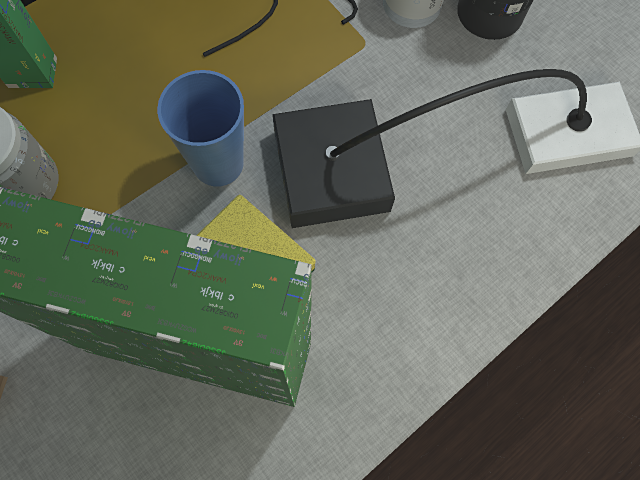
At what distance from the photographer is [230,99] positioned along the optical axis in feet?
1.92

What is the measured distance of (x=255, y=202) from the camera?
648 mm

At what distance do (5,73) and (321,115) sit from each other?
330 millimetres

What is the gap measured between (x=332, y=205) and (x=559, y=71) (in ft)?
0.77

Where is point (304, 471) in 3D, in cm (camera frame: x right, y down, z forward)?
(-1.4, 20.6, 56.7)

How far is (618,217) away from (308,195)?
1.042 ft

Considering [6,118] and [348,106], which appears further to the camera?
[348,106]

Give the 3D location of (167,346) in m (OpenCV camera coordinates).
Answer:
(-0.087, 0.061, 0.364)

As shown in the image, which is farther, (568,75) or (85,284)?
(568,75)

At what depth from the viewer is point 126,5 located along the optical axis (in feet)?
2.37

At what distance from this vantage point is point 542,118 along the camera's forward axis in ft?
2.15

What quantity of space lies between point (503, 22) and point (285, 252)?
0.35 meters

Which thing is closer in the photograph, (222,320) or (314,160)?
(222,320)

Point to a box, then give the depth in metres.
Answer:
[156,296], 0.340 metres

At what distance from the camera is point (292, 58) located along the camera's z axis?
0.70 metres

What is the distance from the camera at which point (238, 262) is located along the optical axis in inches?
13.67

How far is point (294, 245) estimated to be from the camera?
0.60 metres

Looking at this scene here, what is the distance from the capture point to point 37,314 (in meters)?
0.38
